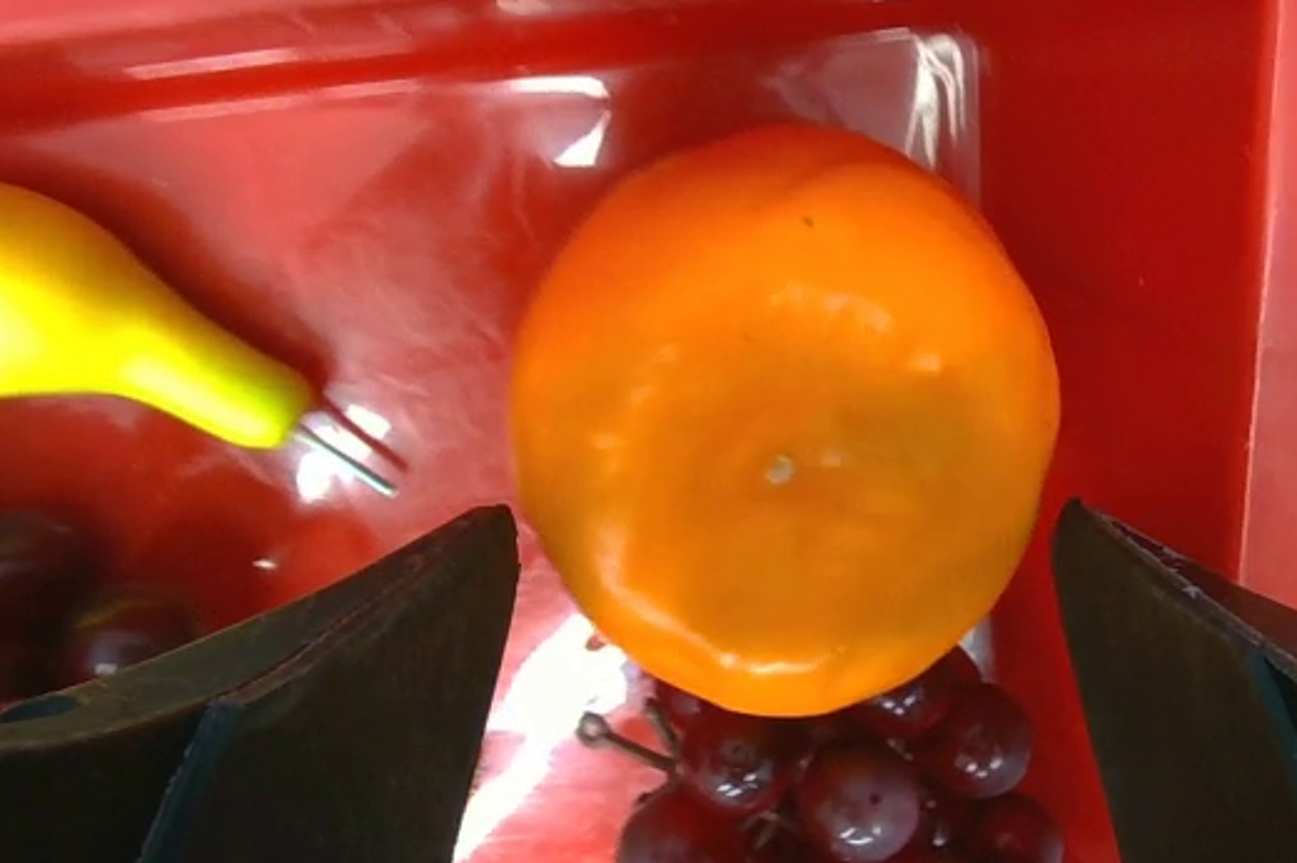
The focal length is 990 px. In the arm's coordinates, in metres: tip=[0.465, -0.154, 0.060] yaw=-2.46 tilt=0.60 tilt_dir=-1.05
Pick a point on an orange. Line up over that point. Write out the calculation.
Orange: at (784, 392)
Going straight down, the gripper lands at: (781, 527)
Error right in the image ≈ -0.002 m
Error up in the image ≈ 0.028 m
Image right, in the arm's axes = (cos(yaw), sin(yaw)) = (cos(-2.46), sin(-2.46)) = (-0.777, -0.630)
Image up, in the arm's axes = (-sin(yaw), cos(yaw)) = (0.630, -0.777)
Move = error right × image right + error up × image up = -0.002 × (-0.777, -0.630) + 0.028 × (0.630, -0.777) = (0.019, -0.020) m
Goal = tip + move = (0.465, -0.154) + (0.019, -0.020) = (0.484, -0.174) m
Distance to move = √(0.019² + (-0.020)²) = 0.028 m
Lined up to begin with (within 0.02 m)? 0.028 ≥ 0.02, so no
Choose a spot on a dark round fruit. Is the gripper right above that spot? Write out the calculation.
Dark round fruit: at (856, 794)
Going straight down, the gripper lands at: (781, 527)
Error right in the image ≈ 0.011 m
Error up in the image ≈ -0.046 m
Image right, in the arm's axes = (cos(yaw), sin(yaw)) = (cos(-2.46), sin(-2.46)) = (-0.777, -0.630)
Image up, in the arm's axes = (-sin(yaw), cos(yaw)) = (0.630, -0.777)
Move = error right × image right + error up × image up = 0.011 × (-0.777, -0.630) + (-0.046) × (0.630, -0.777) = (-0.038, 0.029) m
Goal = tip + move = (0.465, -0.154) + (-0.038, 0.029) = (0.427, -0.125) m
Distance to move = √((-0.038)² + 0.029²) = 0.048 m
Lined up (within 0.02 m)? 0.048 ≥ 0.02, so no
